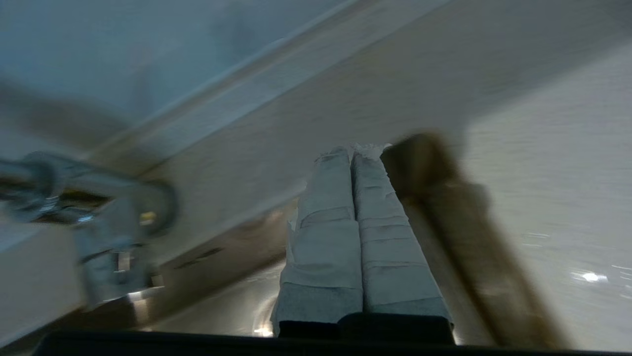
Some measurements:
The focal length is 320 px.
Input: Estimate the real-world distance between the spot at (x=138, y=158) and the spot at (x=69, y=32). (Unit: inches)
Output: ~4.9 in
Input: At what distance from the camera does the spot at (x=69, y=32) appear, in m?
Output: ~0.201 m
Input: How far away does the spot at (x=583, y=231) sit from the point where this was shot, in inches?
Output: ~8.7 in
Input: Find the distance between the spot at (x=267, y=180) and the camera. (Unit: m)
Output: ~0.288 m
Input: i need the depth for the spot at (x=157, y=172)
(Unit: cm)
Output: ~31.3 cm
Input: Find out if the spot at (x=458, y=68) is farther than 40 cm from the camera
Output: no
